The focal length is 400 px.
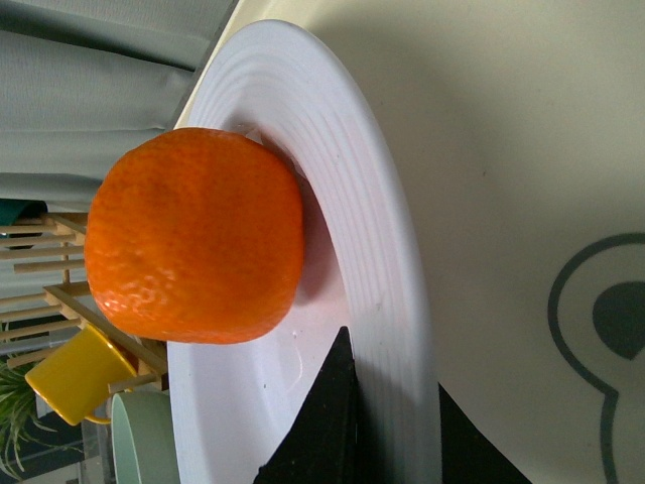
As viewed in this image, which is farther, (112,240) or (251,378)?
(251,378)

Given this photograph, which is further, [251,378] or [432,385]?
[251,378]

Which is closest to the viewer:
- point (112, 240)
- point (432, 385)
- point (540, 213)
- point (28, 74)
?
point (432, 385)

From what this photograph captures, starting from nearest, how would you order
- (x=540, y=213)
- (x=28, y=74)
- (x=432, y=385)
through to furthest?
(x=432, y=385) < (x=540, y=213) < (x=28, y=74)

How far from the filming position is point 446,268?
0.344 ft

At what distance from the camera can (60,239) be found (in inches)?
18.30

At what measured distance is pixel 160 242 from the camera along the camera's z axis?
105 mm

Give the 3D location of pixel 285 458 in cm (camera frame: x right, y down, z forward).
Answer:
(-0.6, 3.2, 6.1)

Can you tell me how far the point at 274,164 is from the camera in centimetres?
12.7

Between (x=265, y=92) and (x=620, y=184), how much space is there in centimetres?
8.9

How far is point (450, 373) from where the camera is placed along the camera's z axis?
0.349 feet

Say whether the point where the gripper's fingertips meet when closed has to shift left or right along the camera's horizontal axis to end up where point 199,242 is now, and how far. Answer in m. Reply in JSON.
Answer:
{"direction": "left", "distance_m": 0.041}

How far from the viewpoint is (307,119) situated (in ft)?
0.30

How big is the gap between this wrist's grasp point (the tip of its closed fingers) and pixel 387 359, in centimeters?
3.2

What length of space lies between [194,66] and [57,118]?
10.4 cm

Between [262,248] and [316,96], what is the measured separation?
0.05 metres

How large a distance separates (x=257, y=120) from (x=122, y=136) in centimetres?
26.2

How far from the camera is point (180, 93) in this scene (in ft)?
0.97

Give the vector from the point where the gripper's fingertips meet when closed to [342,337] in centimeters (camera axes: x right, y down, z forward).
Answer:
(-0.3, -0.1, -0.6)

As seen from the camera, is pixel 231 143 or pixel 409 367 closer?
pixel 409 367

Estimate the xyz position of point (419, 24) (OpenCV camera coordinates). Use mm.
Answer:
(26, -59, 106)

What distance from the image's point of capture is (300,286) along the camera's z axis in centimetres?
15.5

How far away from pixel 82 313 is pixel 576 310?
0.47m

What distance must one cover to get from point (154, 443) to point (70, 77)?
0.26 meters

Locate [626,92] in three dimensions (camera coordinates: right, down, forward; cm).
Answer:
(5.2, -2.6, 6.8)

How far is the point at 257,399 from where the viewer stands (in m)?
0.19

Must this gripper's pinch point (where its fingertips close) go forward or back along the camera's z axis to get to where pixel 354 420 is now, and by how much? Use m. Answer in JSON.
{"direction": "back", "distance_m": 0.030}
